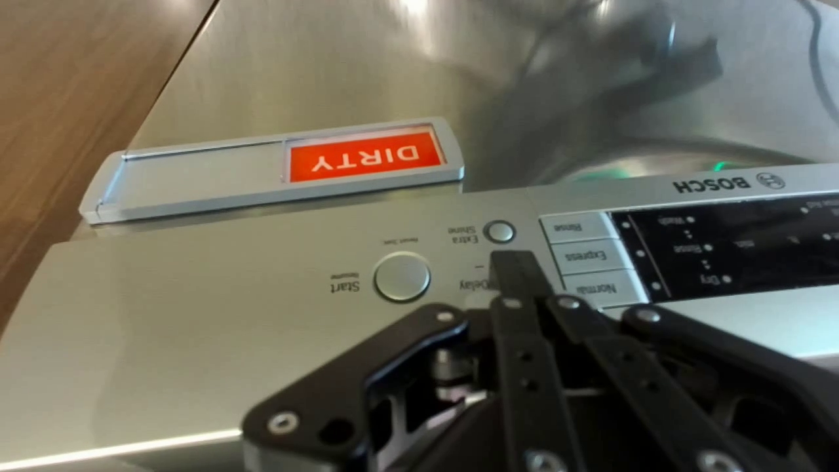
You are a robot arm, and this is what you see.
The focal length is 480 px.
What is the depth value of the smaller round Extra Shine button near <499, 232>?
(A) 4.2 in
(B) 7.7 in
B

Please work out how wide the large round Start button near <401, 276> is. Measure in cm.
2.2 cm

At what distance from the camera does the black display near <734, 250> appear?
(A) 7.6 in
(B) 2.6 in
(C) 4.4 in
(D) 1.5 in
A

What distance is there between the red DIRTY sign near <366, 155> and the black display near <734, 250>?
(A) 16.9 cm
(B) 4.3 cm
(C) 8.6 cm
A

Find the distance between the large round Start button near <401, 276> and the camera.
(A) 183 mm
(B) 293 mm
A

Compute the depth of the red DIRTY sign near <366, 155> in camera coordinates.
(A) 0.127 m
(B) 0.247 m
B

